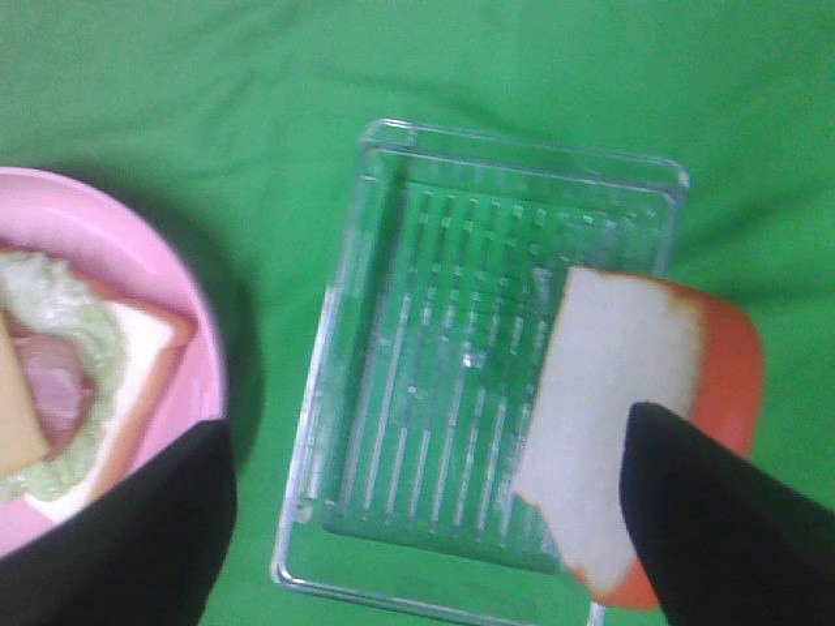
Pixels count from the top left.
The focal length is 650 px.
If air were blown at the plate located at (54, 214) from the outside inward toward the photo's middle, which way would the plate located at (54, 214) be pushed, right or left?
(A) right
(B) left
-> A
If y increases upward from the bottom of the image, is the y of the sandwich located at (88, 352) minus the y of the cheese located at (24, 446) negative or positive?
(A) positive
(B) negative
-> A
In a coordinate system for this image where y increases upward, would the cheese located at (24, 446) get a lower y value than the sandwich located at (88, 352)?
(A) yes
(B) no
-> A
